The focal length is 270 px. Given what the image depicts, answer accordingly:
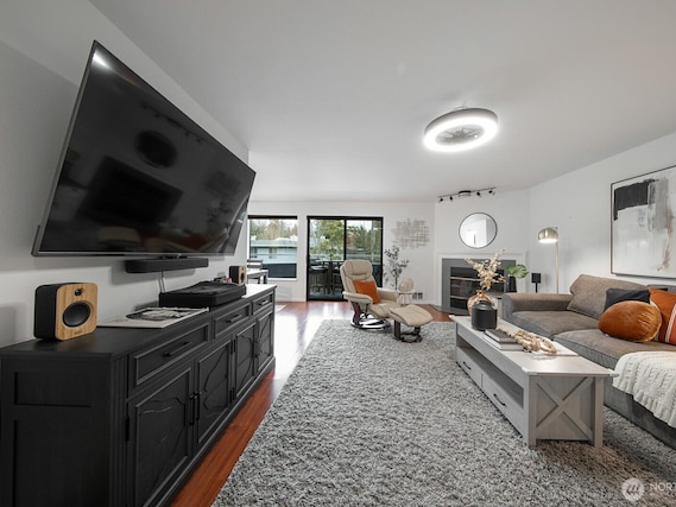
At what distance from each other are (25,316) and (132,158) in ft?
2.58

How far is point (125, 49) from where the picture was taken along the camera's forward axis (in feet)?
5.28

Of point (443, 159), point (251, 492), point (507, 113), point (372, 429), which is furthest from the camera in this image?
point (443, 159)

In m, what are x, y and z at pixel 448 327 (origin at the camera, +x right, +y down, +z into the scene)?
(1.74, 1.15, 4.12)

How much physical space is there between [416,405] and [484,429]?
468 mm

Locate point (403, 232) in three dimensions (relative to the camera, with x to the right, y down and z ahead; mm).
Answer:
(1520, -488, 6064)

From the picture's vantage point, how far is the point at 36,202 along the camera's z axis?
1.20m

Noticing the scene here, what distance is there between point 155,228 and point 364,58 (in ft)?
5.30

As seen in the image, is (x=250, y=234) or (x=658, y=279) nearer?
(x=658, y=279)

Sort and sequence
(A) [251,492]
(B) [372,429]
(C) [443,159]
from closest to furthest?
(A) [251,492] → (B) [372,429] → (C) [443,159]

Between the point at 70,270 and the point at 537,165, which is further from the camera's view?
the point at 537,165

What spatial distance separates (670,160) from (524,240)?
248 cm

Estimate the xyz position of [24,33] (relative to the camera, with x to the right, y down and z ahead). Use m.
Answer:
(-1.24, -0.88, 1.15)

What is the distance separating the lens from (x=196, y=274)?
7.75 feet

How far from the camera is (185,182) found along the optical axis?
5.73ft

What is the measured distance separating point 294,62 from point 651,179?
3.69 m

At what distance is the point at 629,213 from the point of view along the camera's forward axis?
287cm

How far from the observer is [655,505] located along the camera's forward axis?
3.88 ft

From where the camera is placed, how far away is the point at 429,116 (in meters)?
2.28

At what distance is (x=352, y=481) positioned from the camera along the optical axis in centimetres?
137

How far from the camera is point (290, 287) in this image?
6415 millimetres

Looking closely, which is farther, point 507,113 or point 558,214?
point 558,214

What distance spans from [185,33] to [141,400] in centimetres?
186
